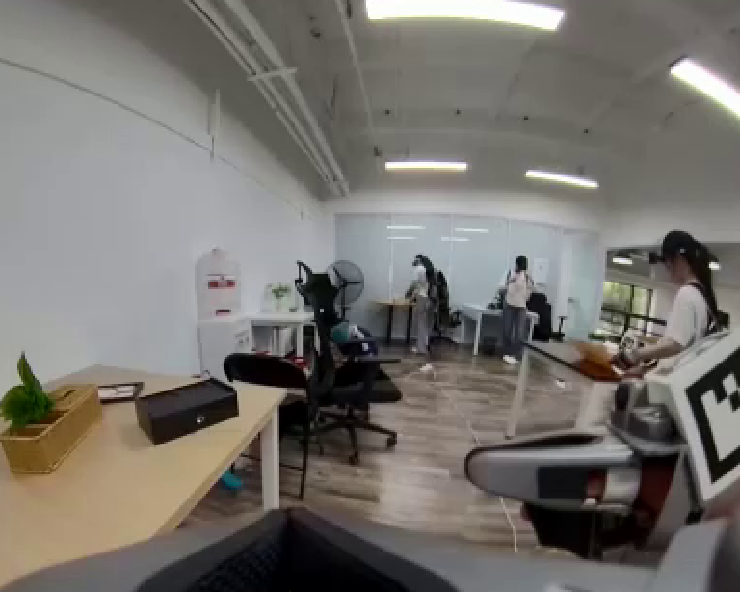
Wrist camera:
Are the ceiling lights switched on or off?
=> Switched on
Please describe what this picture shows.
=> The picture shows a wide-angle view of a white-walled office with a wooden floor, where three people stand near separate tables, with a desk holding a potted plant and a black box at the left and part of a grey device with a black-and-white marker at the right.
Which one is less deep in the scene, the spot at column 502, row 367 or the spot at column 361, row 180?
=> the spot at column 502, row 367
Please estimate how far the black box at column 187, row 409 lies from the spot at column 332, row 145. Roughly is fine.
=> about 4.5 m
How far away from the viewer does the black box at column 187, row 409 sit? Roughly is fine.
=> about 0.5 m
